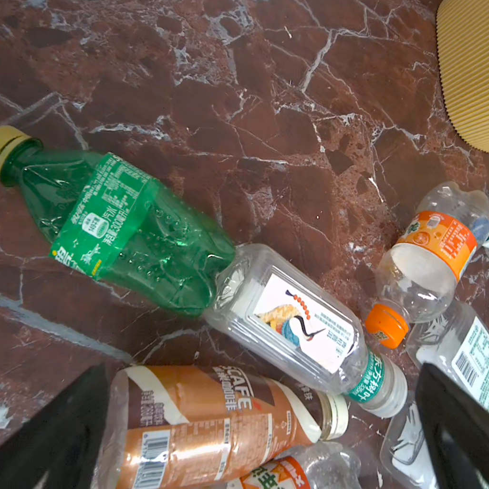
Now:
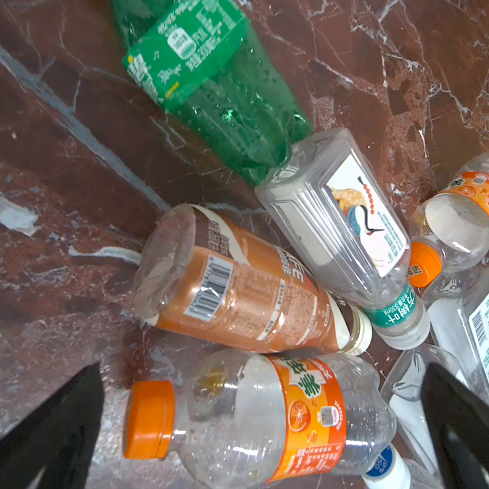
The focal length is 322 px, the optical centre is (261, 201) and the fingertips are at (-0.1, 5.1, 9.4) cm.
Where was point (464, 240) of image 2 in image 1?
[432, 282]
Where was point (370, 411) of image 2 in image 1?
out of view
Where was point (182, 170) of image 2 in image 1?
[132, 315]
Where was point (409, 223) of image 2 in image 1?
[375, 277]
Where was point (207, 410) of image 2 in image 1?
out of view
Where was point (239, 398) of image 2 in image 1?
out of view
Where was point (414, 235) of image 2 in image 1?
[380, 291]
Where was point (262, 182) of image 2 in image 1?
[202, 312]
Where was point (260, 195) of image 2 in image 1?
[206, 319]
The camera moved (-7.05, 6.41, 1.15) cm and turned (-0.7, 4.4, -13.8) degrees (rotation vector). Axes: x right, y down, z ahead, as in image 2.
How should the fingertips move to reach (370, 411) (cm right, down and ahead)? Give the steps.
Same point in image 1: out of view, so can't triangulate
Depth by eye ≈ 19.0 cm
Right of the camera ≈ 6.5 cm
Down from the camera ≈ 11.6 cm
Offset = (right, down, depth) − fingertips = (6.5, 11.6, 19.0) − (-0.1, 5.1, 9.4) = (6.6, 6.5, 9.6) cm
If I closed now, would that point be between the fingertips? no
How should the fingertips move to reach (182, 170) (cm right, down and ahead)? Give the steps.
Same point in image 1: (132, 315)
Lens distortion: small, but non-square pixels can throw off triangulation
Depth by eye ≈ 20.4 cm
Right of the camera ≈ -5.0 cm
Down from the camera ≈ -1.8 cm
Offset = (right, down, depth) − fingertips = (-5.0, -1.8, 20.4) − (-0.1, 5.1, 9.4) = (-4.9, -6.9, 11.0) cm
If I closed now, would that point be between the fingertips? no
